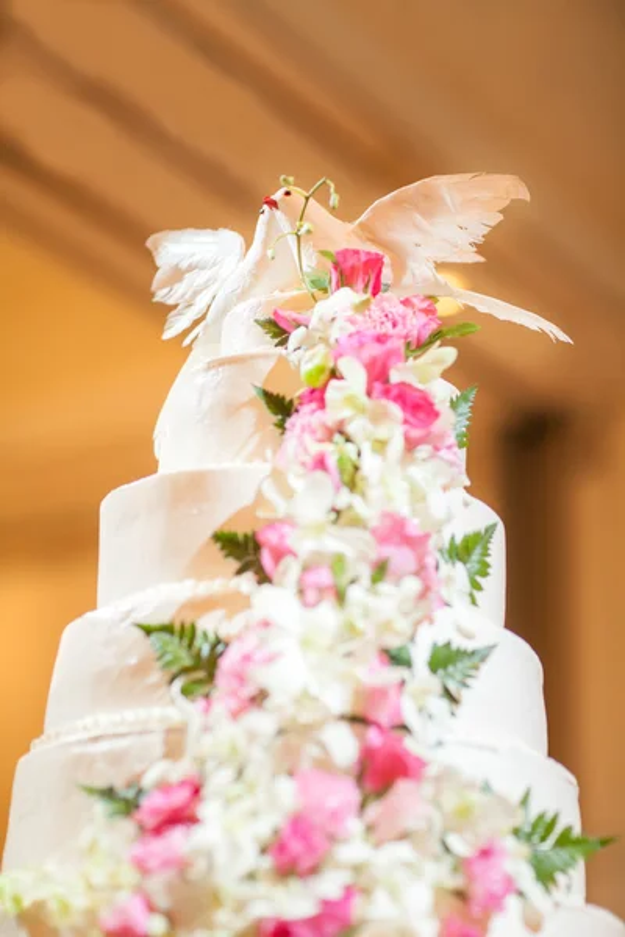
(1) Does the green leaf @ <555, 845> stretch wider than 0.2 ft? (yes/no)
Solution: No
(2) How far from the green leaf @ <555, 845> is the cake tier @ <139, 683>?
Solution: 1.1 ft
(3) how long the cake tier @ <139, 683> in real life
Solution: 1.2 ft
